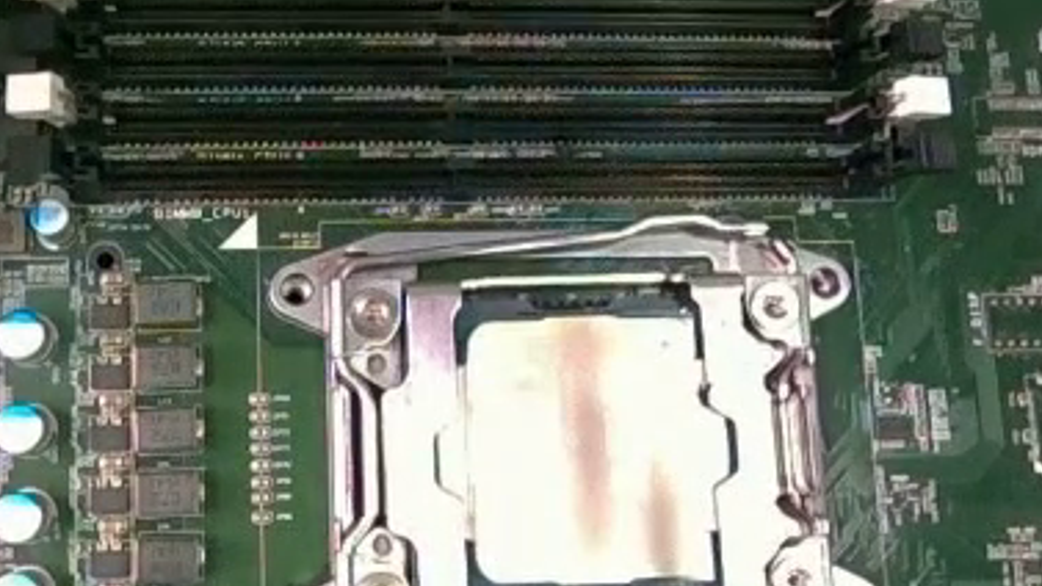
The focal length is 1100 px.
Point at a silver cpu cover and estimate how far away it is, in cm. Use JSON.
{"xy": [573, 413], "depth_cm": 18.0}
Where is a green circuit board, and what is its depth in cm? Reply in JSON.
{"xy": [1035, 357], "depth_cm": 19.7}
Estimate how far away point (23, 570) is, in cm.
17.1
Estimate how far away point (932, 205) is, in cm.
20.0
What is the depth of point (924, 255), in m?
0.198
